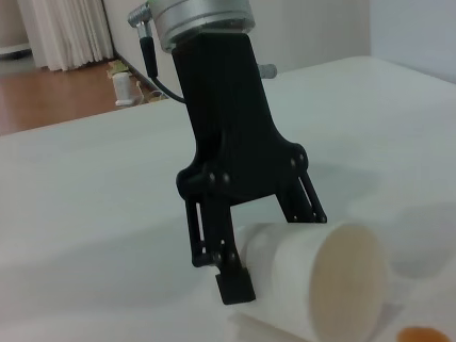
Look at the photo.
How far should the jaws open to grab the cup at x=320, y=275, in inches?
about 2.8 in
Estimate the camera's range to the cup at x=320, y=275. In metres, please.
about 0.312 m
